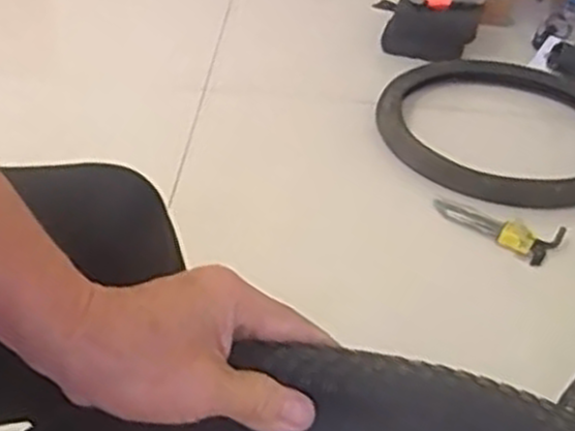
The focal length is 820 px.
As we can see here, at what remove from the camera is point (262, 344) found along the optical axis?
43.4 cm

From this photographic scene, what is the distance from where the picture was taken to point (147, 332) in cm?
38.9

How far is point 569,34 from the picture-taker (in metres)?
1.905

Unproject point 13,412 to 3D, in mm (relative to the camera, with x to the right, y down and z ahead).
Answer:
(-189, 136, 564)

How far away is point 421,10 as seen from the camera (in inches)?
72.51

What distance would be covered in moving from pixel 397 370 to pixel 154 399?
0.124 metres

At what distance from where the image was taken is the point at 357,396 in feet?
1.379

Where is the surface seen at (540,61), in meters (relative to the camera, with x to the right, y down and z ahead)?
(0.558, -0.343, 1.835)

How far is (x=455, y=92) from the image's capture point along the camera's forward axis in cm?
180.4

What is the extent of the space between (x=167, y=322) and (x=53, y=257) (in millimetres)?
63

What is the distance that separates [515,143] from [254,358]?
130.5 centimetres

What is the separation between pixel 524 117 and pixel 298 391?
1412mm

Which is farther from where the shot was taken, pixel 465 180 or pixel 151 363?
pixel 465 180

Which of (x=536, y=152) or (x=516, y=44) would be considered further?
(x=516, y=44)

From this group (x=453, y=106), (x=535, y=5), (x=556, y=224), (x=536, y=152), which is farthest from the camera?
(x=535, y=5)

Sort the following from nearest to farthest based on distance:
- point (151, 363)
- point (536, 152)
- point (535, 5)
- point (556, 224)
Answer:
1. point (151, 363)
2. point (556, 224)
3. point (536, 152)
4. point (535, 5)

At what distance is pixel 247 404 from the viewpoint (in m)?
0.409

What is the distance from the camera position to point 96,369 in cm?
38.6

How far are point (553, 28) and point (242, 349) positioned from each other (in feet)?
5.606

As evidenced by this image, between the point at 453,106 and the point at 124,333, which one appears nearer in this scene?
the point at 124,333

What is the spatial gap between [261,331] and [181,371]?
5.6cm

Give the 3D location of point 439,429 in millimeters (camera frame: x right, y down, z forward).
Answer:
(75, 106, 425)

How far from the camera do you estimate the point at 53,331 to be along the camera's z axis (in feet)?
1.248
